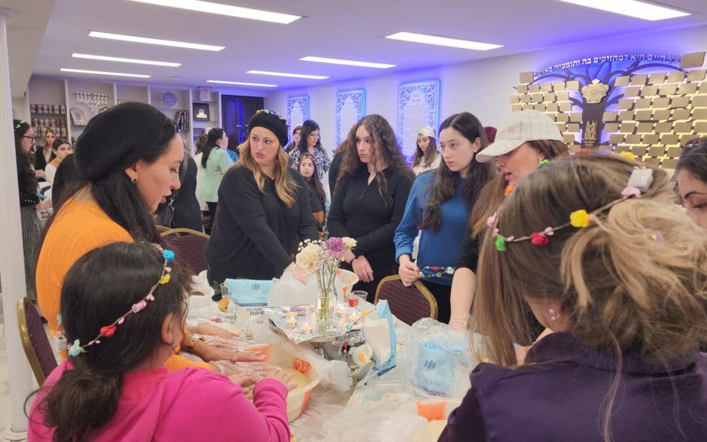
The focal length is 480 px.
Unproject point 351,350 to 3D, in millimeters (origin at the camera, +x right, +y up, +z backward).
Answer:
(-7, -405, -1504)

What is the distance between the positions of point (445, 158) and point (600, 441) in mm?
1843

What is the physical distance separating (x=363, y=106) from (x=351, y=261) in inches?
290

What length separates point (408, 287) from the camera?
7.66ft

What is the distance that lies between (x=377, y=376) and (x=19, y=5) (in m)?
3.66

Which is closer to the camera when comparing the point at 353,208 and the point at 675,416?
the point at 675,416

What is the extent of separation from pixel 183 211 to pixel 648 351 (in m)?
5.01

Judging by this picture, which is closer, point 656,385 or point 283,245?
point 656,385

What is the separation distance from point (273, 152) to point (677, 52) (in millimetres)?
4642

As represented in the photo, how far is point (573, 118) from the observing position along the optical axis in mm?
5852

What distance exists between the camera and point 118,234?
127 cm

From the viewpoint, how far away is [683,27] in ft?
16.0

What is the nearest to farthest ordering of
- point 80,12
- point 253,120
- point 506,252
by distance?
point 506,252 → point 253,120 → point 80,12

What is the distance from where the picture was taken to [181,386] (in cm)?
94

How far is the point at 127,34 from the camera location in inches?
225

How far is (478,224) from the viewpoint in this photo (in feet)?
6.33

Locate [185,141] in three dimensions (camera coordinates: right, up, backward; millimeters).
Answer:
(-4280, 2019, -12266)

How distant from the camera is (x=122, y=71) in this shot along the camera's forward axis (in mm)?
9312

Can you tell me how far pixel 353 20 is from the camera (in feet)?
15.9

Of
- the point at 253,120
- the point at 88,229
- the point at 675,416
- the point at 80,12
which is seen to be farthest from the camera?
the point at 80,12

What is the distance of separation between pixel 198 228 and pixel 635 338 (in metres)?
5.12

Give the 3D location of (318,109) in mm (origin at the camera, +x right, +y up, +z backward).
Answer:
(-824, 2618, -11320)

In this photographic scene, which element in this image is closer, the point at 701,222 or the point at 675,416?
the point at 675,416
